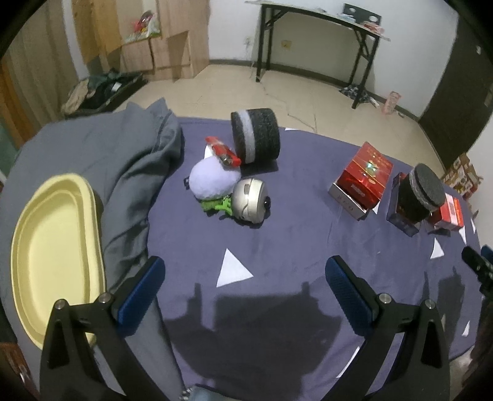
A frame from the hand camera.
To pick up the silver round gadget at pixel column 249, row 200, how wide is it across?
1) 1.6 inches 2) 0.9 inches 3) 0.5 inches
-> 1
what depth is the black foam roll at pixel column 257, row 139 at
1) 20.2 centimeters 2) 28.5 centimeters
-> 1
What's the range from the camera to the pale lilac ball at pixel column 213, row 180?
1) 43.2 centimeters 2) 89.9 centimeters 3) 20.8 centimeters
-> 3
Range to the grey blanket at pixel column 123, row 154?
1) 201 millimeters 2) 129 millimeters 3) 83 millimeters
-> 1
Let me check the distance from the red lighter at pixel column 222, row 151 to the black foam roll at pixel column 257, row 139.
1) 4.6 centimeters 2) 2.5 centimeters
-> 1
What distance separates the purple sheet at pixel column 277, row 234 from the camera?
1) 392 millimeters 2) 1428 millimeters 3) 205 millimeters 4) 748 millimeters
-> 3
